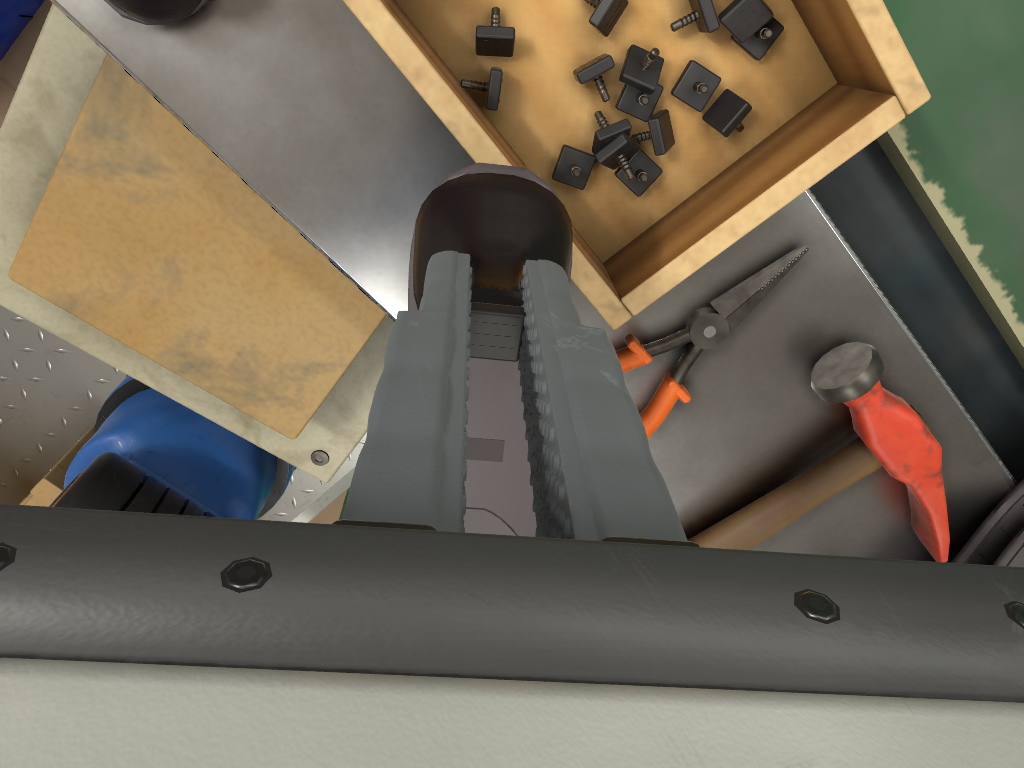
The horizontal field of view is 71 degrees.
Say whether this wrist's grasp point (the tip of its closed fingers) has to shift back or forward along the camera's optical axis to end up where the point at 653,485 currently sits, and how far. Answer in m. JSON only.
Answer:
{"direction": "back", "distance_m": 0.096}

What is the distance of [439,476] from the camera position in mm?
106

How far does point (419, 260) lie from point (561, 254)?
0.148 feet

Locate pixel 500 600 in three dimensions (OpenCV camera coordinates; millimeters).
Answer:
(-1, 21, 72)

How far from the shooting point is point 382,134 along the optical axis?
0.313 metres

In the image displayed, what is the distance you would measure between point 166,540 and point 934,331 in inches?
17.75

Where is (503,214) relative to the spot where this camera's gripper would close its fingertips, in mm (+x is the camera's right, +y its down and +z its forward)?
(3, -25, 7)

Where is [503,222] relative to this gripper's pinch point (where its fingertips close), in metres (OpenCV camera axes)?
(0.003, -0.022, 0.006)

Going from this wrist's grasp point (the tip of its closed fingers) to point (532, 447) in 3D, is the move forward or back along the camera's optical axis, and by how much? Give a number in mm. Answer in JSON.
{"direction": "back", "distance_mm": 54}

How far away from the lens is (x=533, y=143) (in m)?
0.309

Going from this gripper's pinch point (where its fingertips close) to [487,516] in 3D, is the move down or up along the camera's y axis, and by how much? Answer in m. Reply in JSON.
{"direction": "down", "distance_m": 0.073}

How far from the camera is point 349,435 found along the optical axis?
0.496 m

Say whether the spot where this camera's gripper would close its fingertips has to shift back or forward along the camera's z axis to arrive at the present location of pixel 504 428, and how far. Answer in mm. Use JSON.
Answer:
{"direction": "forward", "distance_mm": 49}

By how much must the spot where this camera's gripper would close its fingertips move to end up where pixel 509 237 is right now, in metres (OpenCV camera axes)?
(0.004, -0.018, 0.004)

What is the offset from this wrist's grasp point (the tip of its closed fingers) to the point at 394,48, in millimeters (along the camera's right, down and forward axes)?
(-35, -90, 40)

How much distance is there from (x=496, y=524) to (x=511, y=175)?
12.2 centimetres

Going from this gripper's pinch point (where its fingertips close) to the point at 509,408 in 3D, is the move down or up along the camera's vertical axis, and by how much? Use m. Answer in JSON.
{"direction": "down", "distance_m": 0.034}

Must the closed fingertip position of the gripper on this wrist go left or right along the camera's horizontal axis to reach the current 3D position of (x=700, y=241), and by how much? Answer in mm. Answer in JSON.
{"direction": "right", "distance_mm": 79}

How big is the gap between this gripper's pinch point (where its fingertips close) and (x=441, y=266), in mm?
24

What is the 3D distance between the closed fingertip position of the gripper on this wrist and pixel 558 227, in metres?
0.034
